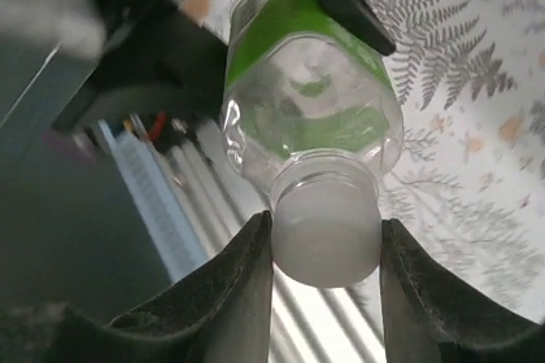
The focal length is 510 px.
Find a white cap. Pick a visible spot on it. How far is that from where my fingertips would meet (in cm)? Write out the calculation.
Where the fingertips would meet: at (328, 225), depth ≈ 14.9 cm
White cap: at (327, 217), depth ≈ 13.4 cm
Ahead = object depth − fingertip depth = 13.4 − 14.9 = -1.5 cm
Right of the fingertips ≈ 0.0 cm
Down from the fingertips ≈ -0.4 cm
Total distance = √(ahead² + right² + down²) = √((-1.5)² + 0.0² + (-0.4)²) = 1.6 cm
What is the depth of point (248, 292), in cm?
9.5
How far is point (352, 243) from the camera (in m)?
0.137
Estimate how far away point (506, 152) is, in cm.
36.2
